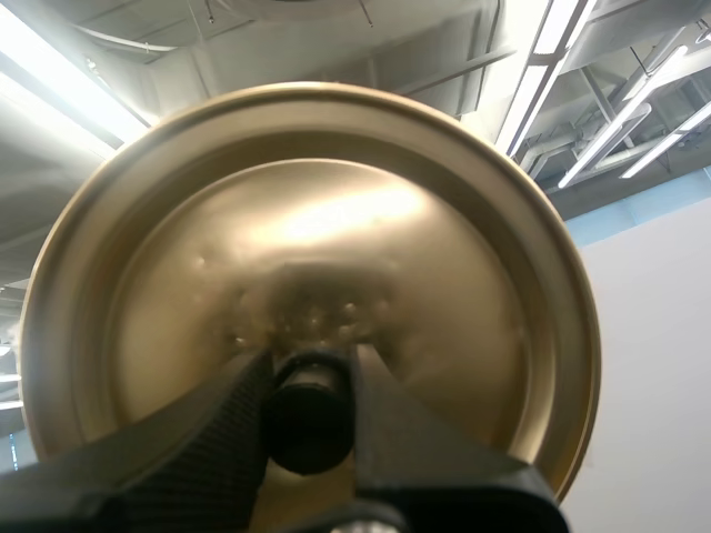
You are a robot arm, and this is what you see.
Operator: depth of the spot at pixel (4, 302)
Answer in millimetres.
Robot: Estimated at 3965 mm.
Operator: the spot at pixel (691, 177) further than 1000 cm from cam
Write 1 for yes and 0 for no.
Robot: 0
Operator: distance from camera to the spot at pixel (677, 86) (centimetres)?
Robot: I'd estimate 491.2 cm.
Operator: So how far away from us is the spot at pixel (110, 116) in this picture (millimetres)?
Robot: Roughly 1564 mm.
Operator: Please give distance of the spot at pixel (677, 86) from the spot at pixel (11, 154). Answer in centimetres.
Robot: Looks like 617.9 cm.
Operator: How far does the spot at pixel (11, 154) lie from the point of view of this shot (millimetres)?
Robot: Its depth is about 1881 mm.
